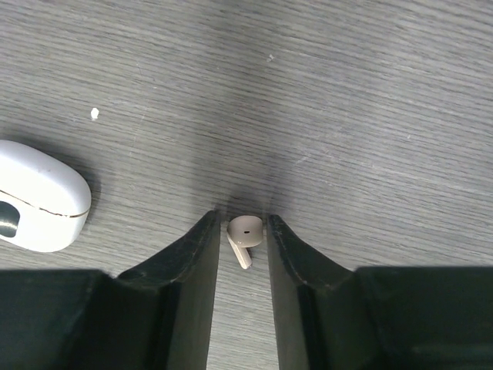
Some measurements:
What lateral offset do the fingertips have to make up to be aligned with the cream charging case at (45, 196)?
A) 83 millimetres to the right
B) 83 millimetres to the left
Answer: B
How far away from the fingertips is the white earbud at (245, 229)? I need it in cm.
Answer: 0.5 centimetres
